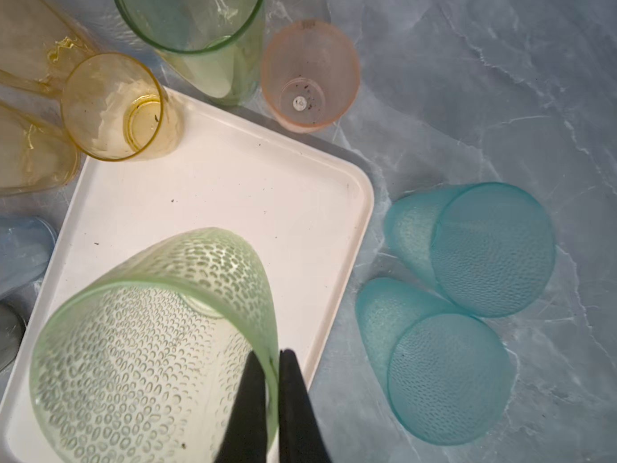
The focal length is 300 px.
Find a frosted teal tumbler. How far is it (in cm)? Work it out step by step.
Pixel: (471, 234)
Edges: (464, 185), (476, 314)
Size in pixels = √((476 − 464)² + (314 − 185)²) = 130 px
True size ≈ 7.7 cm
Depth = focal length × true size / size in pixels = 300 × 7.7 / 130 = 17.8 cm
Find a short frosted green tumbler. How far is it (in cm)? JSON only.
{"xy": [144, 346], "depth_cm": 12.7}
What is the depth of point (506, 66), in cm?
30.2
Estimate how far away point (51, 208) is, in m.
0.298
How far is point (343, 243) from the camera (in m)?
0.298
